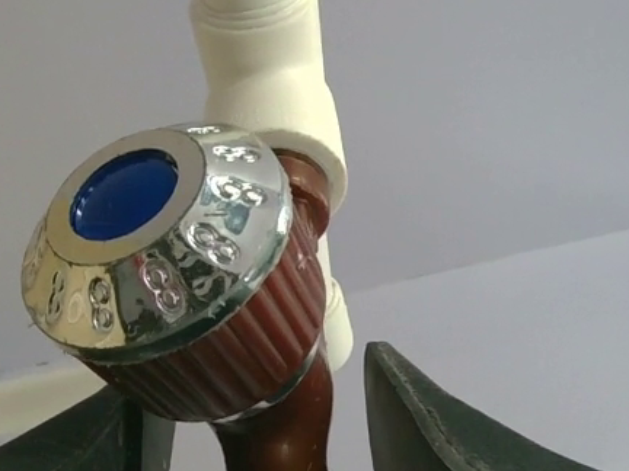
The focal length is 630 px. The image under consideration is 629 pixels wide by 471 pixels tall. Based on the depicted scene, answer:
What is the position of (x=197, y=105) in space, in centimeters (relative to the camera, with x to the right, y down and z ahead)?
(-10.6, -11.7, 57.6)

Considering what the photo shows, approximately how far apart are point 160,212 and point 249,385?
1.04 inches

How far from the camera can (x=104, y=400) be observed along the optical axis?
99 millimetres

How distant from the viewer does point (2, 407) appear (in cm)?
28.3

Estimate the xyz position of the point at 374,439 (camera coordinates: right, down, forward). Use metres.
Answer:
(0.012, 0.042, 0.127)

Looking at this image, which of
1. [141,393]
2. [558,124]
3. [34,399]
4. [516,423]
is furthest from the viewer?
[558,124]

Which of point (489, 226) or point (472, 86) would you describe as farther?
point (489, 226)

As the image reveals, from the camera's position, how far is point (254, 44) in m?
0.159

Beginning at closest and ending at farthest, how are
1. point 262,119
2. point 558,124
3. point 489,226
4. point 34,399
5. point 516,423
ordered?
point 262,119
point 34,399
point 516,423
point 558,124
point 489,226

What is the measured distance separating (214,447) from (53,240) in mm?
561

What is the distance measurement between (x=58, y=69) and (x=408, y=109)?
1.040 ft

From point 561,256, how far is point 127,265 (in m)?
0.735

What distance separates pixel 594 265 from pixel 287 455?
701 millimetres

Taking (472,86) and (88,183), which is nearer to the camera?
(88,183)

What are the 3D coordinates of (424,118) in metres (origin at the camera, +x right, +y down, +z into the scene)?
(0.105, -0.112, 0.627)

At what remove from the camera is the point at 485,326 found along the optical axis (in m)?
0.677

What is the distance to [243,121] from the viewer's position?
0.158 m

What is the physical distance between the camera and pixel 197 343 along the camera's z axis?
0.076 m

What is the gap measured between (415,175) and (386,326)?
16.7cm

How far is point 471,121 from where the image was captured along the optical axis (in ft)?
2.093

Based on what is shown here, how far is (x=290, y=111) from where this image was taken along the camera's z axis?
0.158 m

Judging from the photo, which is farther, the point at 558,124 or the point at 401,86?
the point at 558,124

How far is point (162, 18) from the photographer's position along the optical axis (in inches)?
20.74
